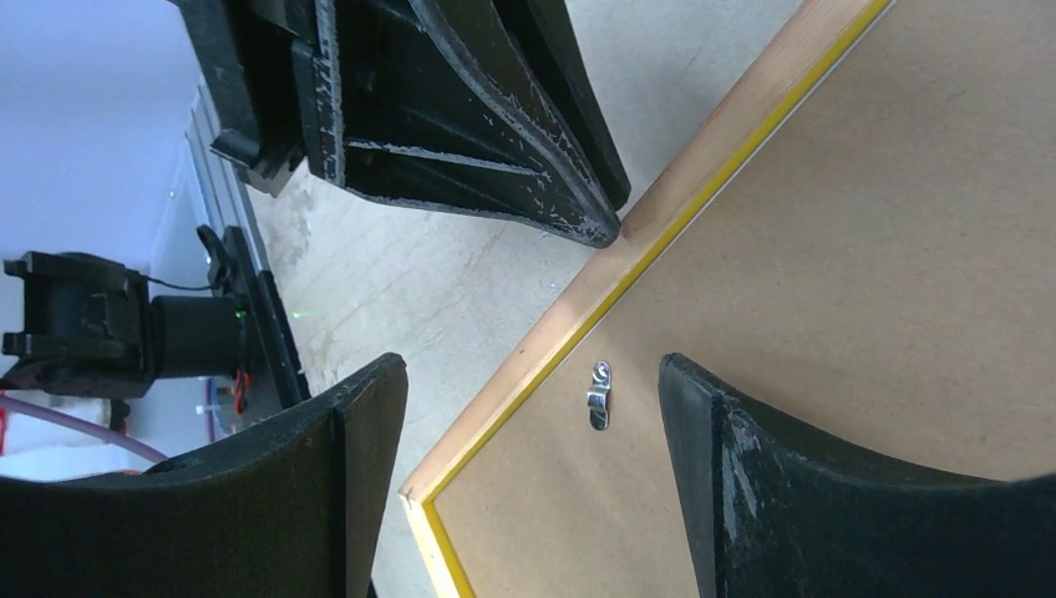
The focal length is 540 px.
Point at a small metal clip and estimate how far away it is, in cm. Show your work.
Pixel: (599, 389)
Edges: (596, 429), (601, 361)
Size in the image = sqrt((601 - 596)**2 + (429 - 361)**2) = 68 px
Physical size ~ 2.4 cm
Distance from the camera = focal length * physical size / size in the image = 540 * 2.4 / 68 = 19.1 cm
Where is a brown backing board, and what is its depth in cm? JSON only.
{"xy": [852, 287], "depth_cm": 14.0}
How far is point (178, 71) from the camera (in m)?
0.54
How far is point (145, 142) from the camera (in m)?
0.57
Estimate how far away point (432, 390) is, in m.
0.28
